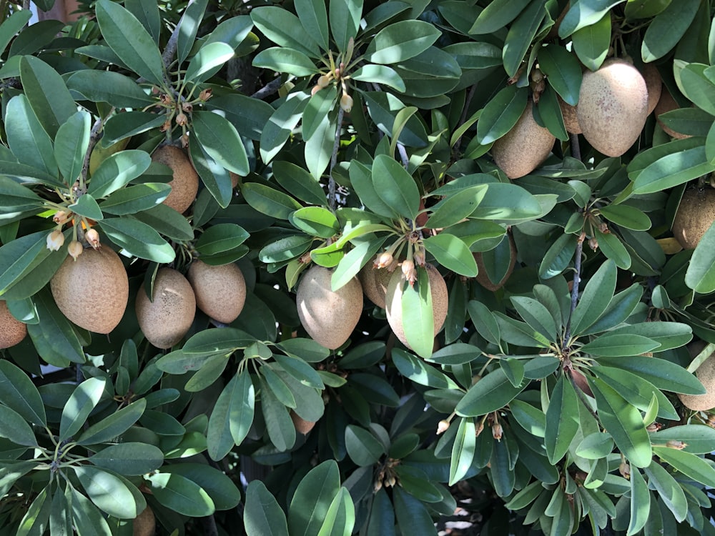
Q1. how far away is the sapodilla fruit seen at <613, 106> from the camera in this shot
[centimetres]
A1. ~65.9 cm.

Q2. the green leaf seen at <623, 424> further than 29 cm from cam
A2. Yes.

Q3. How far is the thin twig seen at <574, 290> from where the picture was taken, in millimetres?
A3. ~755 mm.

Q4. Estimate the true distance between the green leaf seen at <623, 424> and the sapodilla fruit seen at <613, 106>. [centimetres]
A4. ~25.4 cm.

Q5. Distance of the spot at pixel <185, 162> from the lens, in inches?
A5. ~28.3 in.

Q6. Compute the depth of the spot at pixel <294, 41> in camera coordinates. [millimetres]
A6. ~686 mm.

